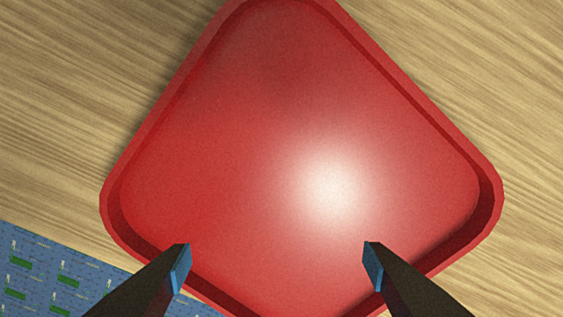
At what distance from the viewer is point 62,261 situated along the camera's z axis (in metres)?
1.39

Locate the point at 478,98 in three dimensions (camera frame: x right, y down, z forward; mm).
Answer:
(168, -52, 206)

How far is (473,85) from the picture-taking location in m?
0.20

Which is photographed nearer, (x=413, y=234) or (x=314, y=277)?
(x=413, y=234)

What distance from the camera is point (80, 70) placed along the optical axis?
0.21 m

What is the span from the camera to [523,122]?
0.691 feet

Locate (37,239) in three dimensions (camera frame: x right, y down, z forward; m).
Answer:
(-1.364, 0.455, 1.344)

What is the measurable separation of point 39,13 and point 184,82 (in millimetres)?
134

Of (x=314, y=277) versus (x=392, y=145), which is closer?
(x=392, y=145)

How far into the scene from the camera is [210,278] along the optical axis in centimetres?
27.9

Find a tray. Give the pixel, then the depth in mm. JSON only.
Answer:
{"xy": [296, 167], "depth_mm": 230}

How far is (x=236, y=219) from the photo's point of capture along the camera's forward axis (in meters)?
0.25

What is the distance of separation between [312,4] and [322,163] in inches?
5.09

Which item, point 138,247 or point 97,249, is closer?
point 138,247

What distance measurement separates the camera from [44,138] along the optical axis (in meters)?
0.23

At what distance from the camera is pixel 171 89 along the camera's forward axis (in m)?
0.19

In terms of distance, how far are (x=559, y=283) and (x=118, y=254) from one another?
49.5 cm

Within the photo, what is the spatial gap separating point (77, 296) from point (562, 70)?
2154mm
